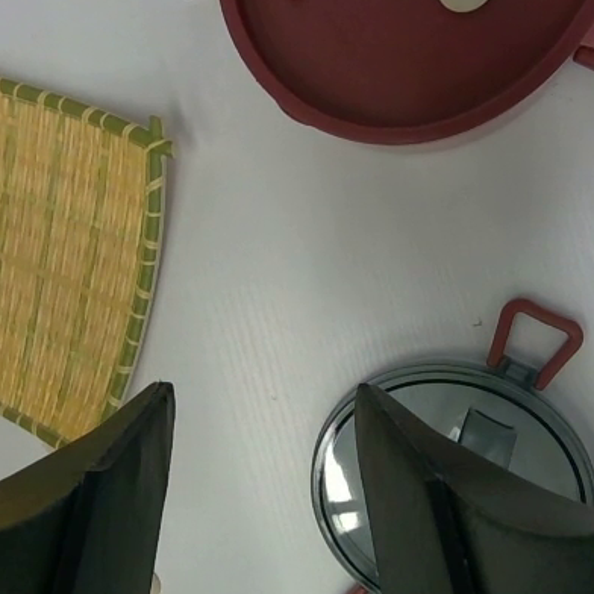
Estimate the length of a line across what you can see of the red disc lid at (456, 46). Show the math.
Actual span ≈ 12.3 cm
Endpoints: (237, 46), (576, 46)
Span in the image = 576 - 237 = 339 px
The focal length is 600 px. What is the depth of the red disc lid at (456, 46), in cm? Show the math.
Depth = focal length · actual span / span in the image = 600 · 12.3 / 339 = 21.8 cm
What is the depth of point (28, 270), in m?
0.37
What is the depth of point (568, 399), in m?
0.29
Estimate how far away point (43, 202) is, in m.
0.36
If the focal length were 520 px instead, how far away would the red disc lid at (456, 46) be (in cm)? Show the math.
Depth = focal length · actual span / span in the image = 520 · 12.3 / 339 = 18.9 cm
